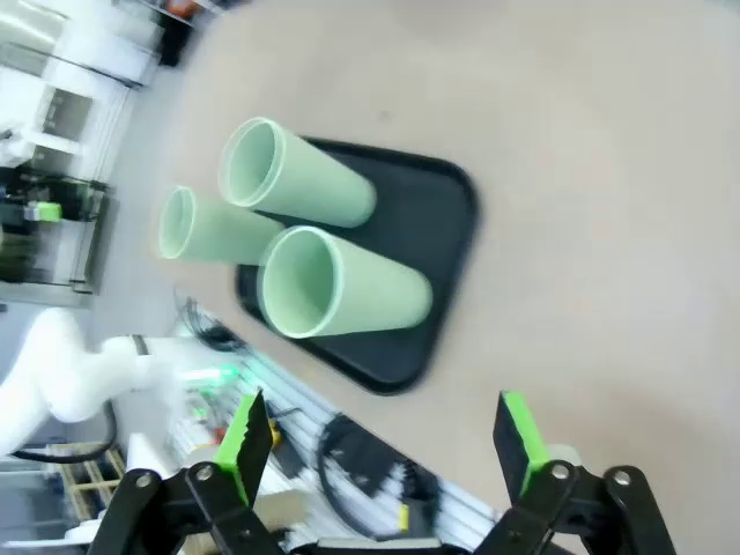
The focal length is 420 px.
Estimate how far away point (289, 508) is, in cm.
66.8
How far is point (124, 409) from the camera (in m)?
2.834
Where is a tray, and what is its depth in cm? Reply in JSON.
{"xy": [445, 197], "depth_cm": 43.5}
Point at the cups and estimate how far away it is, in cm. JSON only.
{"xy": [341, 290], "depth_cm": 29.9}
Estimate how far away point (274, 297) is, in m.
0.346
